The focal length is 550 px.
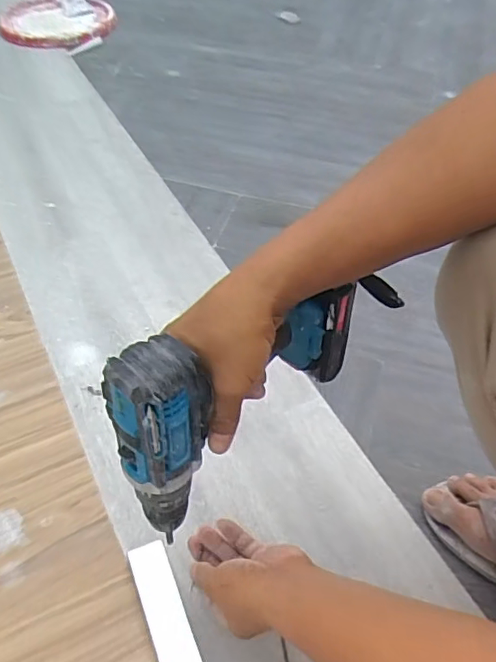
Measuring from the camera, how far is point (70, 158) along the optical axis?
3.393 feet

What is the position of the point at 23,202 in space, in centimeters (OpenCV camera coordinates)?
(-39.6, -22.5, 95.7)

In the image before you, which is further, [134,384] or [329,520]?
[329,520]

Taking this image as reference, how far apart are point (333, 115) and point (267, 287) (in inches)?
37.01

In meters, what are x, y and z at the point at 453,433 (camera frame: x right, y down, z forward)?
(0.258, 0.130, 0.697)

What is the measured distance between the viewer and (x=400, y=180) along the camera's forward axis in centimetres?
33.4

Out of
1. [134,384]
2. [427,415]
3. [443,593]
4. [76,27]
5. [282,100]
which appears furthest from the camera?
[76,27]

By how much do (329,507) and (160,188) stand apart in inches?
25.21

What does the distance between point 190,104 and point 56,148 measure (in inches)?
12.50

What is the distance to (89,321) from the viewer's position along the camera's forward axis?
785mm

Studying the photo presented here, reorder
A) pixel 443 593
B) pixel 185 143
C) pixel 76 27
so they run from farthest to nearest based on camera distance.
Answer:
pixel 76 27 → pixel 185 143 → pixel 443 593

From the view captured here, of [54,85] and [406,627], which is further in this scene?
[54,85]

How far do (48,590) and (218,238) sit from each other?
583 mm

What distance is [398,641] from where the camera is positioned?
327mm

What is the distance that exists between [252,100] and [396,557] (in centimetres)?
97.8

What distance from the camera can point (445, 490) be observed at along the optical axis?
61.9 centimetres

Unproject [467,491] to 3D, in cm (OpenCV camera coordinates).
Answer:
(24.5, 18.0, 62.0)

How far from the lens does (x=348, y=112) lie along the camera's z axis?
1.191 m

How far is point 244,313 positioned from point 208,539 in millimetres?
276

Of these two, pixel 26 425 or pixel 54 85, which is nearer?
pixel 26 425

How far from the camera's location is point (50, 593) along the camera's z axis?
1.793ft

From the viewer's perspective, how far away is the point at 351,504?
63.0 centimetres

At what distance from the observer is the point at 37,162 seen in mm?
1023
